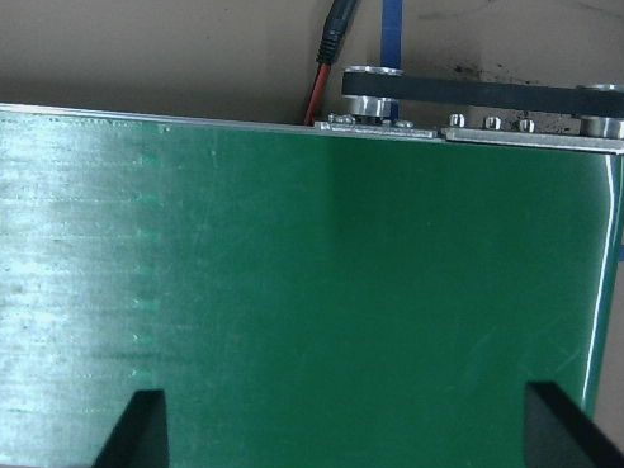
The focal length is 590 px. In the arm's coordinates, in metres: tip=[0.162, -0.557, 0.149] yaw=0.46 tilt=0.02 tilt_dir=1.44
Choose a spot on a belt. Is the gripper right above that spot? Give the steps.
Belt: at (268, 294)
Going straight down, the gripper lands at: (325, 307)
Gap right in the image ≈ -0.024 m
Gap up in the image ≈ 0.006 m
Image right, in the arm's axes = (cos(yaw), sin(yaw)) = (cos(0.46), sin(0.46)) = (0.896, 0.444)
Image up, in the arm's axes = (-sin(yaw), cos(yaw)) = (-0.444, 0.896)
Move = gap right × image right + gap up × image up = -0.024 × (0.896, 0.444) + 0.006 × (-0.444, 0.896) = (-0.024, -0.005) m
Target = tip + move = (0.162, -0.557) + (-0.024, -0.005) = (0.138, -0.562) m
Distance to move = √((-0.024)² + (-0.005)²) = 0.025 m
Lined up (within 0.02 m)? 0.025 ≥ 0.02, so no
